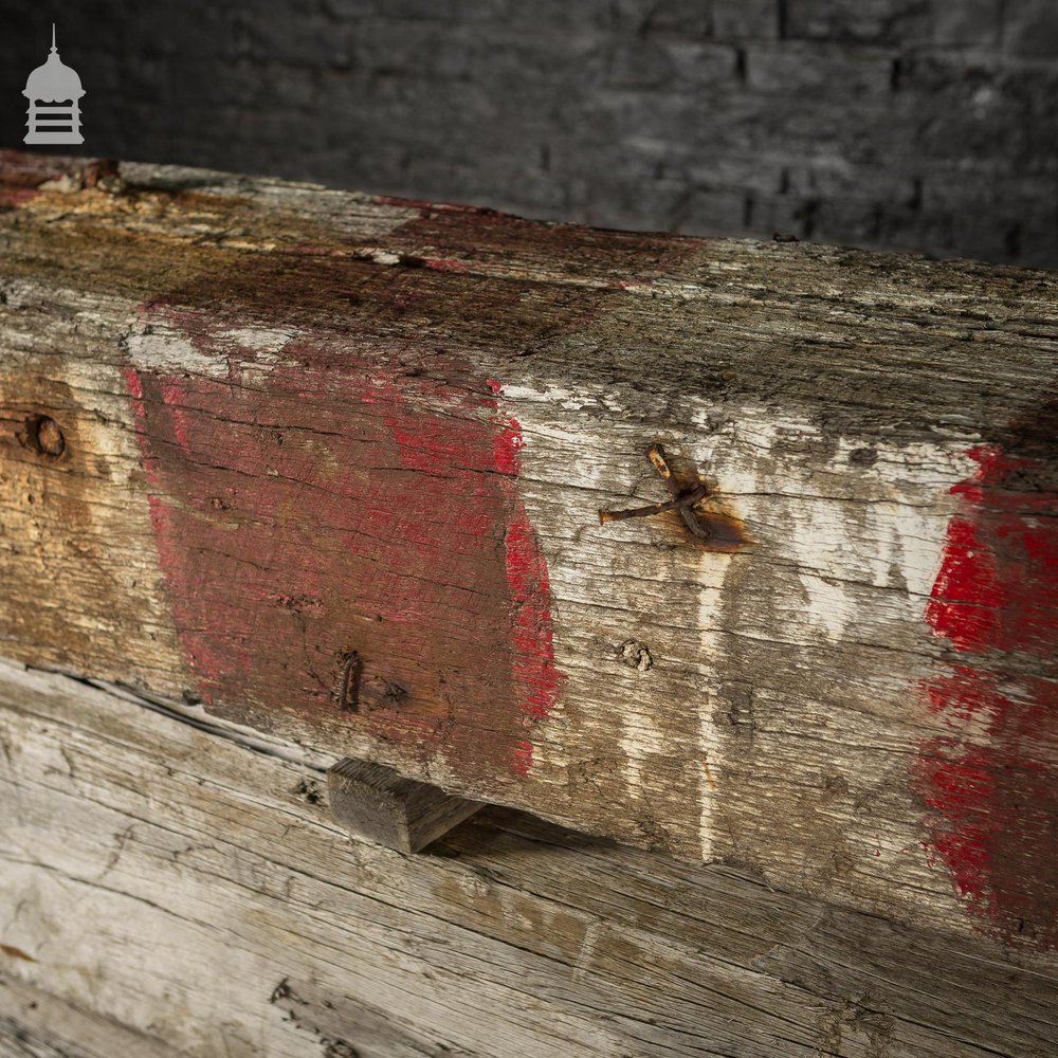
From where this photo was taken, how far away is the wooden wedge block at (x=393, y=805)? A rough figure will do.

118 centimetres

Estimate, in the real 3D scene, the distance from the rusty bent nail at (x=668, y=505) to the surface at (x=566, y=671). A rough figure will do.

13 centimetres

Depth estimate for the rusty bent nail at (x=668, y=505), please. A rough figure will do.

98 centimetres

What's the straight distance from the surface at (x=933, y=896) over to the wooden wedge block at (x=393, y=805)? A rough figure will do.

35 centimetres

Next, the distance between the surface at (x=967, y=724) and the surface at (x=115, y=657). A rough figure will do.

58 centimetres

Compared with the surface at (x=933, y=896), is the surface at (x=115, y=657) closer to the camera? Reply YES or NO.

NO

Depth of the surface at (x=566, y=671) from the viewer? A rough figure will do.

107 centimetres

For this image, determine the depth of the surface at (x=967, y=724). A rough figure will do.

97 centimetres

